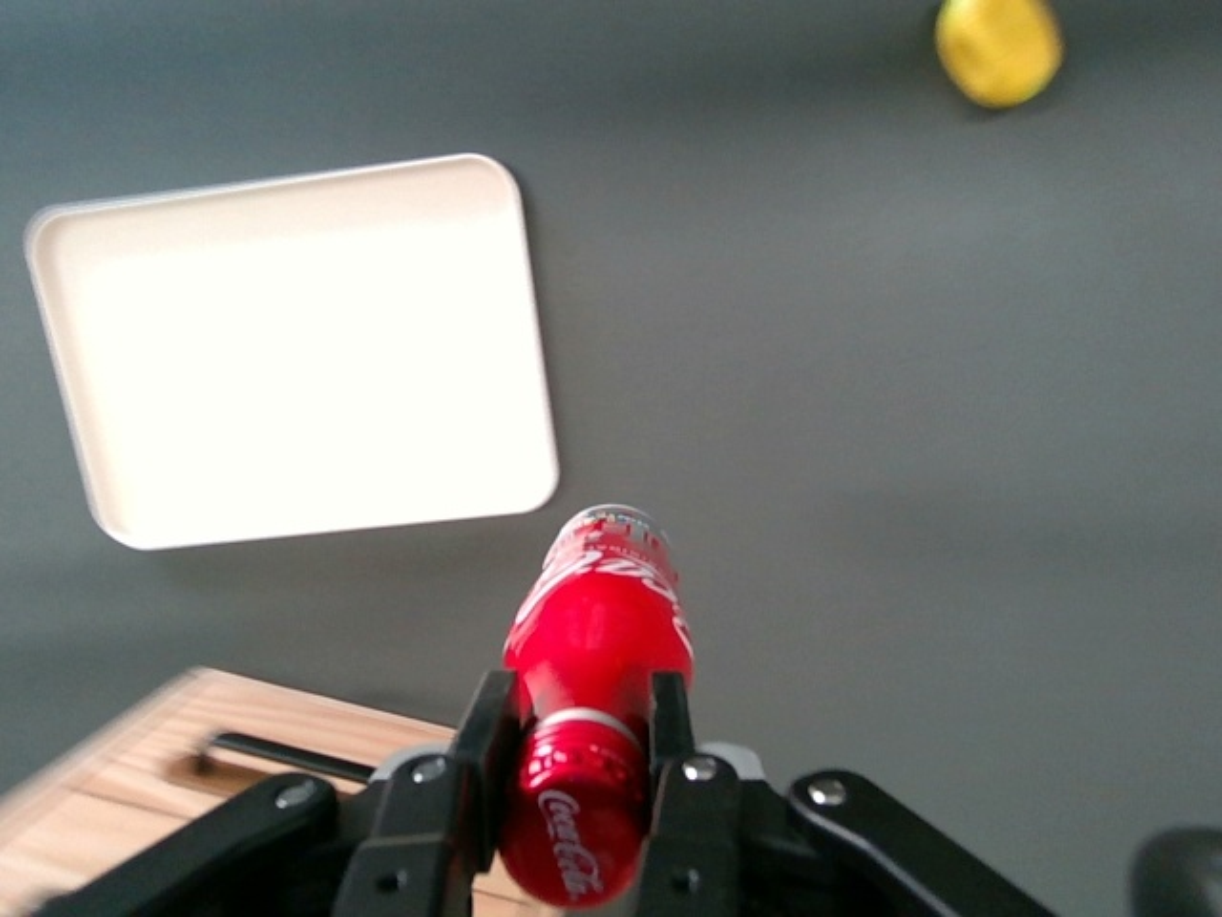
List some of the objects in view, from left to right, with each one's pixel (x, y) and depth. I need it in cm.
- wooden box: [134, 782]; 48.1 cm
- white rectangular tray: [361, 348]; 54.6 cm
- yellow lemon: [999, 54]; 46.7 cm

